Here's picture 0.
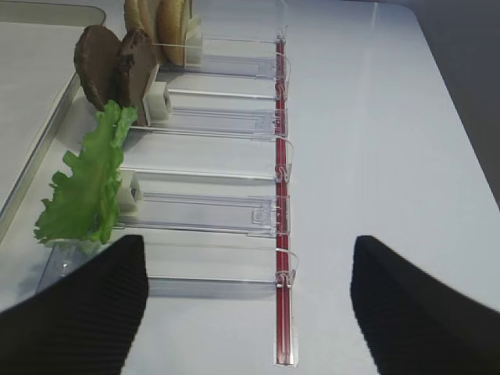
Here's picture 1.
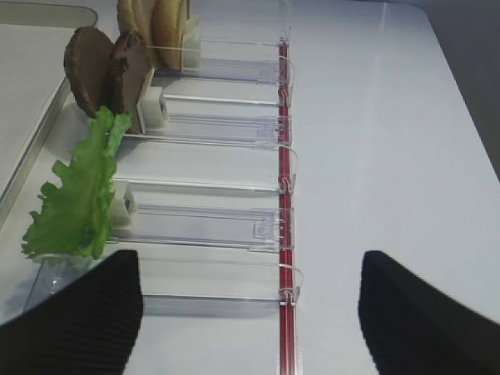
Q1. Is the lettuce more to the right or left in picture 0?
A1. Left.

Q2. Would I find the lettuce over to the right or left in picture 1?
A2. Left.

